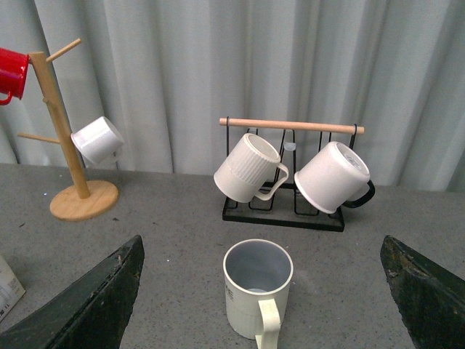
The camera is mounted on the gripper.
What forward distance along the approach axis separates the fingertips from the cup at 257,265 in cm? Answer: 20.3 cm
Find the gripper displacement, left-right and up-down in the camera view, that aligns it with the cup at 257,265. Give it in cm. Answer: 2.4 cm to the right, 22.8 cm down
